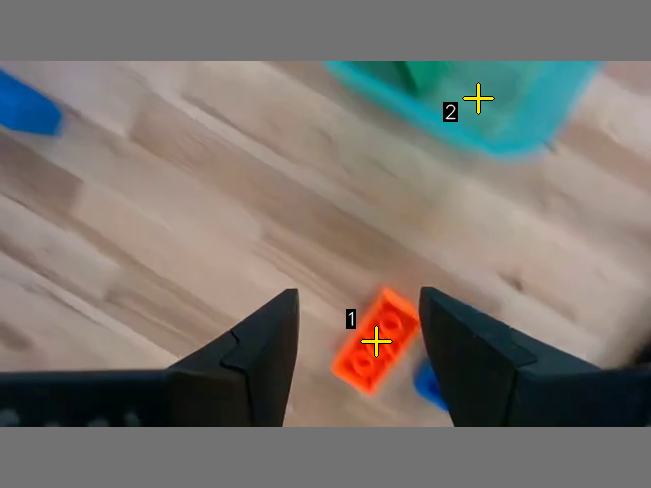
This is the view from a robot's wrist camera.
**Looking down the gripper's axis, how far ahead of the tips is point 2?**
5.1 inches

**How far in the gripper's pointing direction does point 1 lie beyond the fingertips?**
3.3 inches

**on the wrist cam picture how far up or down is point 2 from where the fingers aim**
up 2.7 inches

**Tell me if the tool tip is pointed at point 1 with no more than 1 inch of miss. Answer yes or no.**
no

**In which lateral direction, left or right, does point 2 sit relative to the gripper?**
right

